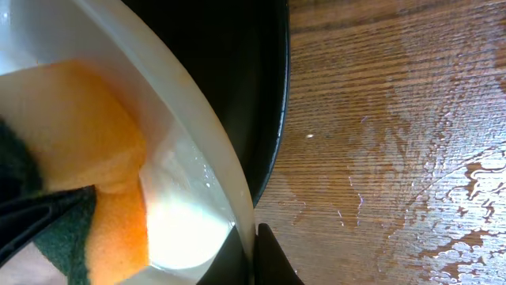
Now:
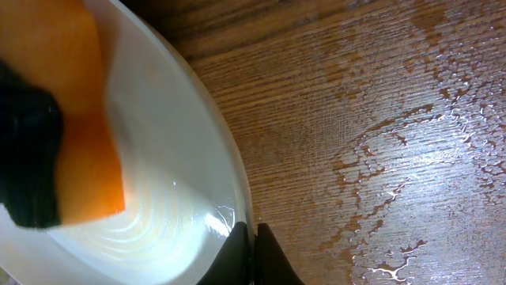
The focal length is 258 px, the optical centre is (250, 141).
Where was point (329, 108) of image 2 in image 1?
[485, 99]
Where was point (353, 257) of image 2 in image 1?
[460, 275]
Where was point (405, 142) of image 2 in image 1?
out of view
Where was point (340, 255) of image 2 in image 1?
[443, 268]
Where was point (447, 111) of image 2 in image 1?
out of view
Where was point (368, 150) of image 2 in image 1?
out of view
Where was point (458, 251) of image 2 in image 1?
out of view
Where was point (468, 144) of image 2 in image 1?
out of view
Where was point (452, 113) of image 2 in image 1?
out of view
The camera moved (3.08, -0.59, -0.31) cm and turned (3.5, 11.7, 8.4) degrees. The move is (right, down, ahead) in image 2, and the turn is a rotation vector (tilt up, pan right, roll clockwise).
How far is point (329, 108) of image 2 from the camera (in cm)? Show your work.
Match in image 1: (485, 99)
Lens distortion: small
With the camera's turn undone = (485, 99) rotated by (-3.5, -11.7, -8.4) degrees = (395, 94)
Disparity in x = 395 - 329 = 66 px
Pixels from centre = 395 - 250 = 145 px
Depth = (focal length × move right - pixels from centre × move ahead) / disparity = (258 × 3.08 - 145 × (-0.31)) / 66 = (794.64 - (-44.95)) / 66 = 839.59 / 66 = 12.7 cm
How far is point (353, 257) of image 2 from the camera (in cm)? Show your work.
Match in image 1: (460, 275)
Lens distortion: small
With the camera's turn undone = (460, 275) rotated by (-3.5, -11.7, -8.4) degrees = (404, 250)
Disparity in x = 404 - 353 = 51 px
Pixels from centre = 404 - 250 = 154 px
Depth = (focal length × move right - pixels from centre × move ahead) / disparity = (258 × 3.08 - 154 × (-0.31)) / 51 = (794.64 - (-47.74)) / 51 = 842.38 / 51 = 16.5 cm
